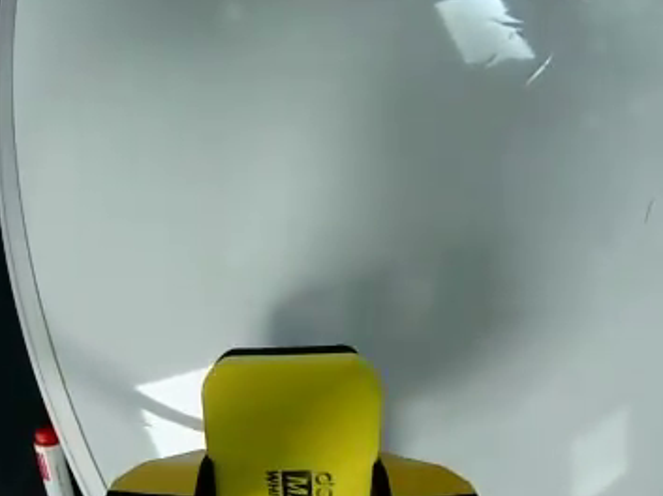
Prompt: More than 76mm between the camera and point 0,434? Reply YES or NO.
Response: YES

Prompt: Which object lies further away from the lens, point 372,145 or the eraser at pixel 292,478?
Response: point 372,145

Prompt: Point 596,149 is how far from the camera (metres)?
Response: 0.179m

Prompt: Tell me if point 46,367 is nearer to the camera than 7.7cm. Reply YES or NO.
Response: NO

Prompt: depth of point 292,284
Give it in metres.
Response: 0.162m

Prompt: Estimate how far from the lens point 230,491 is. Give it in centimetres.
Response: 8.4cm

